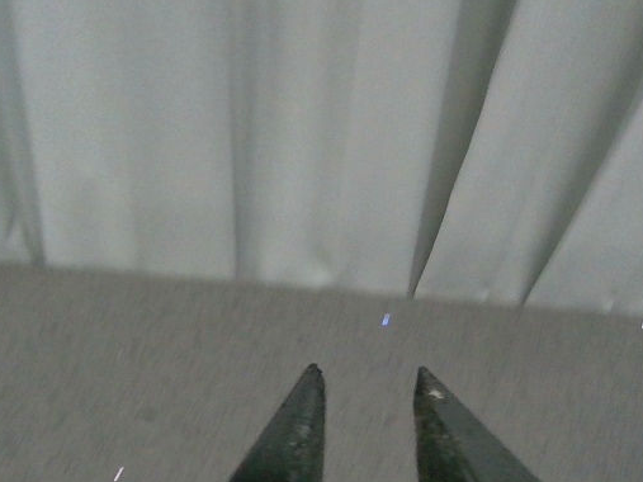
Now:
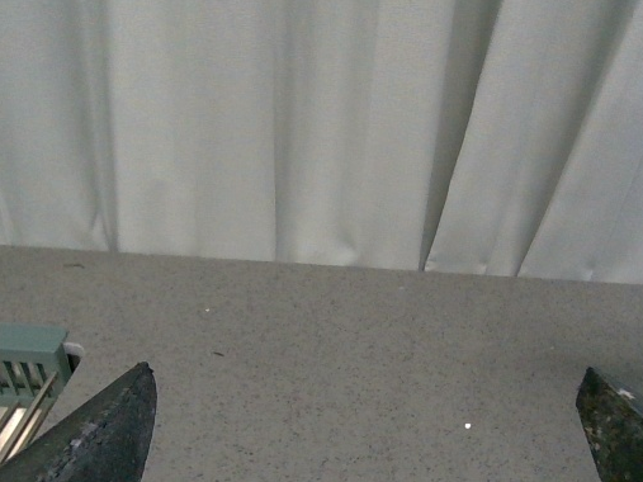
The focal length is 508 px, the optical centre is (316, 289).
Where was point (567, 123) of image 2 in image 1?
[600, 125]
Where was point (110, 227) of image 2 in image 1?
[33, 235]
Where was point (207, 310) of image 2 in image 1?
[143, 349]
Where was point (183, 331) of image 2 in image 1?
[108, 380]
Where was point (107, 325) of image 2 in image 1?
[11, 370]
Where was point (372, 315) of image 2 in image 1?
[348, 357]
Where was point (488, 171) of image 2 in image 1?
[499, 183]
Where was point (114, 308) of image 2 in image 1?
[25, 346]
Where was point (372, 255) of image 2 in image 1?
[352, 277]
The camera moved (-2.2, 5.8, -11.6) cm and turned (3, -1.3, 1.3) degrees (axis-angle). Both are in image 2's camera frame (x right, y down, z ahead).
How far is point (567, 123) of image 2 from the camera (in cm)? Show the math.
In image 1: (600, 125)
Lens distortion: small
With the camera's turn undone = (600, 125) rotated by (-3, 1.3, -1.3) degrees = (607, 146)
Disparity in x = 607 - 567 = 40 px
Pixels from centre = 607 - 316 = 291 px
Depth = (focal length · move right - pixels from centre · move ahead) / disparity = (508 · (-2.2) - 291 · (-11.6)) / 40 = (-1117.6 - (-3375.6)) / 40 = 2258 / 40 = 56.5 cm
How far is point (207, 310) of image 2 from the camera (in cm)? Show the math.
In image 1: (143, 349)
Lens distortion: small
With the camera's turn undone = (143, 349) rotated by (-3, 1.3, -1.3) degrees = (156, 379)
Disparity in y = 379 - 310 = 69 px
Pixels from centre = 379 - 289 = 90 px
Depth = (focal length · move down - pixels from centre · move ahead) / disparity = (508 · 5.8 - 90 · (-11.6)) / 69 = (2946.4 - (-1044)) / 69 = 3990.4 / 69 = 57.8 cm
